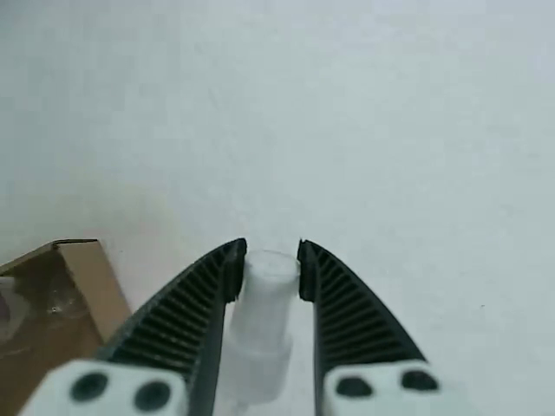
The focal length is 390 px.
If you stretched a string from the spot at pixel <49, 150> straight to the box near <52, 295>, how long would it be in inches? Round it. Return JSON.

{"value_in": 4}

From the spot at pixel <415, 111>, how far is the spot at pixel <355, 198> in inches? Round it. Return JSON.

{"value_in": 3}

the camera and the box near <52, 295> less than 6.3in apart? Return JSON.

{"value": false}

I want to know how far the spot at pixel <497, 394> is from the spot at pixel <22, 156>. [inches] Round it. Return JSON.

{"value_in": 15}

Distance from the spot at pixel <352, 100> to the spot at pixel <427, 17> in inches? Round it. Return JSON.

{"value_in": 3}

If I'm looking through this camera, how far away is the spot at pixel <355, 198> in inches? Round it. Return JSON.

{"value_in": 11}

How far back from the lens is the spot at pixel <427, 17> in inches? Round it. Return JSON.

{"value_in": 12}

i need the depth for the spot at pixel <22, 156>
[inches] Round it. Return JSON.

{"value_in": 12}

